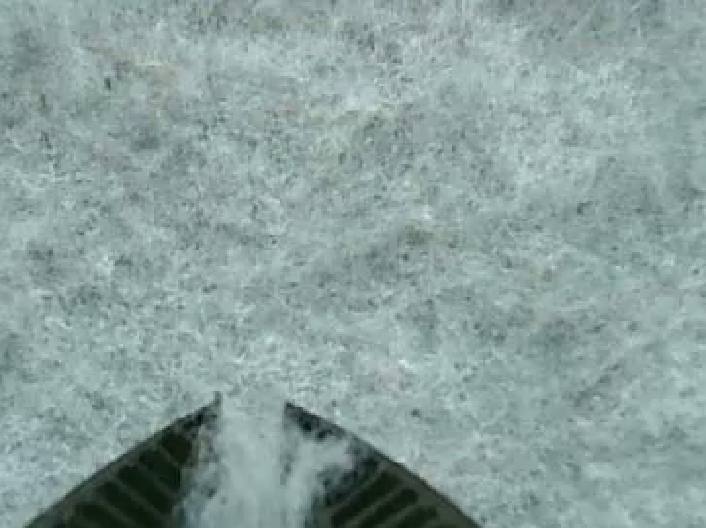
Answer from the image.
Please tell me the depth of the surface at (599,294) as seen from the camera. Answer in a sentence.
Answer:
Judging by eye, the surface at (599,294) is 14.5 centimetres from the camera.
From the surface at (81,411), how far is the surface at (124,112)? Answer in a sentence.
Answer:
The real-world distance between the surface at (81,411) and the surface at (124,112) is approximately 4.9 centimetres.
Give me the depth of the surface at (124,112). Answer in a sentence.
Answer:
In camera coordinates, the surface at (124,112) has a depth of 14.4 centimetres.
